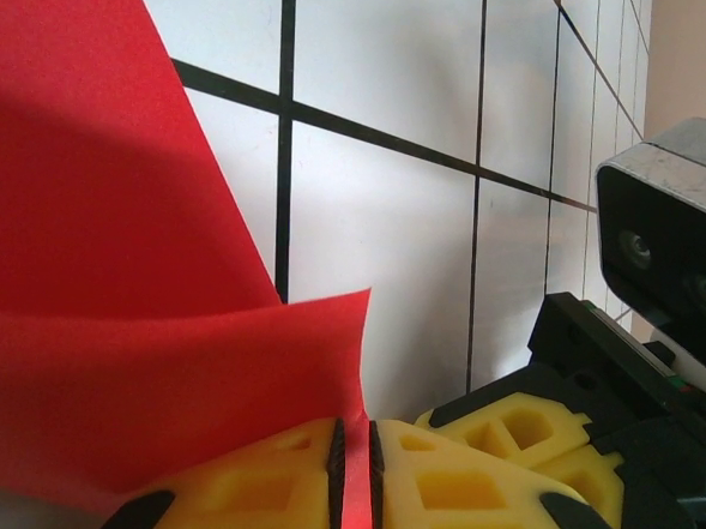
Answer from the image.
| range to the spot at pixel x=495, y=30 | 18.3 centimeters. |
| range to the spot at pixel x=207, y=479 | 6.8 centimeters. |
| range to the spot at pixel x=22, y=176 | 5.6 centimeters. |
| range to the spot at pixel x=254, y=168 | 9.2 centimeters. |
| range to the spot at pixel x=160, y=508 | 6.1 centimeters. |
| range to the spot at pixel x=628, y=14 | 43.3 centimeters. |
